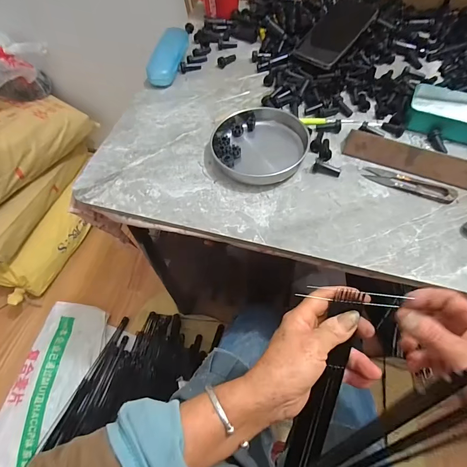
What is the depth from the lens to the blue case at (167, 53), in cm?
58.3
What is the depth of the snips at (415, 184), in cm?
43.0
